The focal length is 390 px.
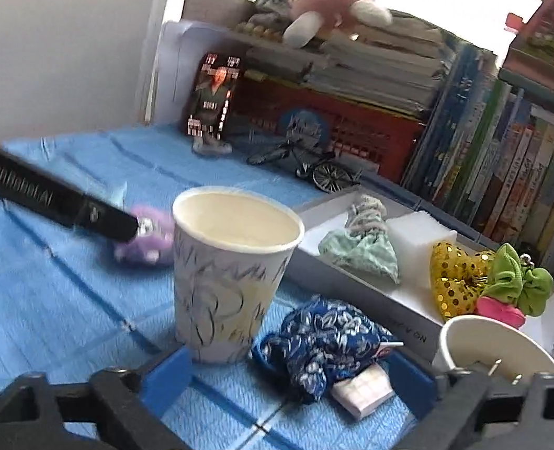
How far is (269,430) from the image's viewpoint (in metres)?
0.19

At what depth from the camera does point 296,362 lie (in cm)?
21.8

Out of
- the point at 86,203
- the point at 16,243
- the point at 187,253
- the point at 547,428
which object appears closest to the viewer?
the point at 547,428

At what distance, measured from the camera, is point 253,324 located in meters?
0.22

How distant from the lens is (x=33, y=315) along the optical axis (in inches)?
8.74

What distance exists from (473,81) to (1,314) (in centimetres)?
63.4

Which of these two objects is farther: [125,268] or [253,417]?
[125,268]

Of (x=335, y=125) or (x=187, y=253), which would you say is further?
(x=335, y=125)

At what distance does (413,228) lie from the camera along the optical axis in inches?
14.96

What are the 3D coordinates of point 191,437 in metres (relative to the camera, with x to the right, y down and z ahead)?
(-0.046, 0.110, 0.179)

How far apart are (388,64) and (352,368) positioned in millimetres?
487

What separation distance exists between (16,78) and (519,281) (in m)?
0.62

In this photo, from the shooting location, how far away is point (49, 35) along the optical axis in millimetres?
421

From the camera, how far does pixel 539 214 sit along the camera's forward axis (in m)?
0.53

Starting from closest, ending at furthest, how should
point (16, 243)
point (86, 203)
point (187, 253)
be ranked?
point (86, 203) → point (187, 253) → point (16, 243)

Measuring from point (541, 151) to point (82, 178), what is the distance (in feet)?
2.13

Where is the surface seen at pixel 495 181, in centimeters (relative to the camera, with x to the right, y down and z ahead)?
(34.7, -7.7, 55.4)

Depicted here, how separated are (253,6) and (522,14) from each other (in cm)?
55.6

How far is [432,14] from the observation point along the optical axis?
72.2 cm

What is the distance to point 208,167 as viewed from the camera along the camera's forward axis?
0.53m

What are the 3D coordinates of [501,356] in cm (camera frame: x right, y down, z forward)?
(12.0, 6.8, 17.5)

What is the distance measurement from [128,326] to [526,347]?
0.793 feet
